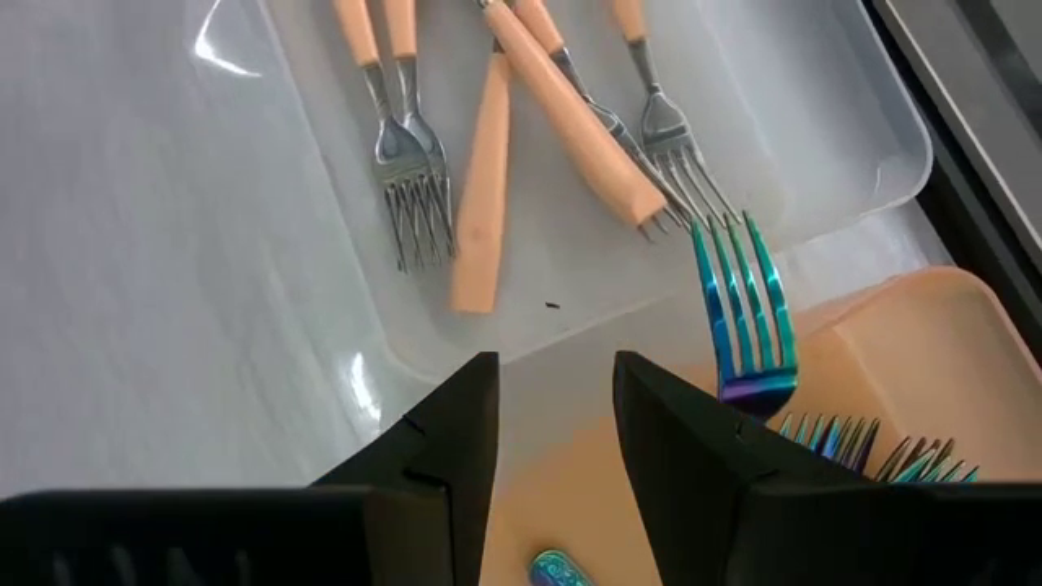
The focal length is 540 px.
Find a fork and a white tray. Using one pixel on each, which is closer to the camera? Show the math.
Fork: pixel (754, 381), depth ≈ 15.9 cm
White tray: pixel (779, 75), depth ≈ 22.7 cm
Compare the depths: 15.9 < 22.7
Answer: fork
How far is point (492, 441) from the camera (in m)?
0.088
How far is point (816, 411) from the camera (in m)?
0.214
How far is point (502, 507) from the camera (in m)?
0.216
